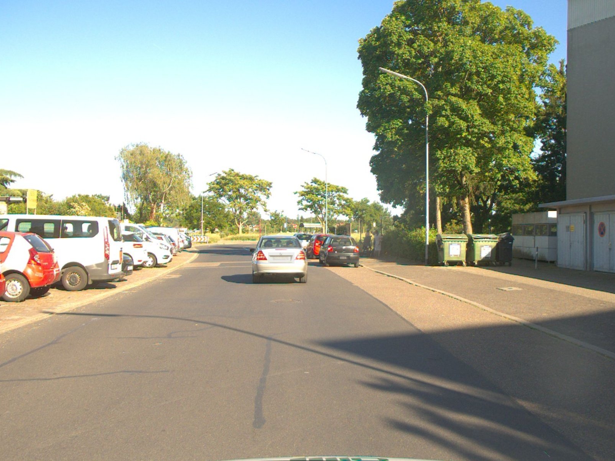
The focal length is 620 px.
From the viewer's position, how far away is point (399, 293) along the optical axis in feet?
53.1

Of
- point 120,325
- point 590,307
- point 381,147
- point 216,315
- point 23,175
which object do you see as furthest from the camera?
point 23,175

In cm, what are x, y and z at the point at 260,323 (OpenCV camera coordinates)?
(-81, 151, 1051)

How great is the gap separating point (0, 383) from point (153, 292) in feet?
32.5

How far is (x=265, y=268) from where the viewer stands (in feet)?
58.8

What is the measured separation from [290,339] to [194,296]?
6875mm

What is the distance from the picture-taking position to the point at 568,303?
543 inches

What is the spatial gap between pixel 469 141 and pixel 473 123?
12.2ft

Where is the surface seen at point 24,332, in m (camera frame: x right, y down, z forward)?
(-4.45, 1.54, 9.77)

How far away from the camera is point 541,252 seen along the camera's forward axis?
3036cm

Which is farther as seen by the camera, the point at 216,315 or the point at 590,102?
the point at 590,102

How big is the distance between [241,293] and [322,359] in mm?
8550

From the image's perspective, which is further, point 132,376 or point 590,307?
point 590,307

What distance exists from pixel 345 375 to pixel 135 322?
5187 mm

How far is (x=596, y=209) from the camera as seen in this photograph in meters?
25.0

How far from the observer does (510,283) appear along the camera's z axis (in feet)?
61.8

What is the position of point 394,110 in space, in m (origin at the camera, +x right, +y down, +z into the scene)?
(5.05, -6.62, 35.91)

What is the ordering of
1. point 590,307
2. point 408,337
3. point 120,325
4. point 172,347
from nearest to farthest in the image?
point 172,347 < point 408,337 < point 120,325 < point 590,307

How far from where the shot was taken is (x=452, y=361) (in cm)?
756

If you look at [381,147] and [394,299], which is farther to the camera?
[381,147]

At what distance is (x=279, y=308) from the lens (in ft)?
41.3

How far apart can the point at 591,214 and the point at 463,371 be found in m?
20.9

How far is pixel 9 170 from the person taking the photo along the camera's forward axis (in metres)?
46.9
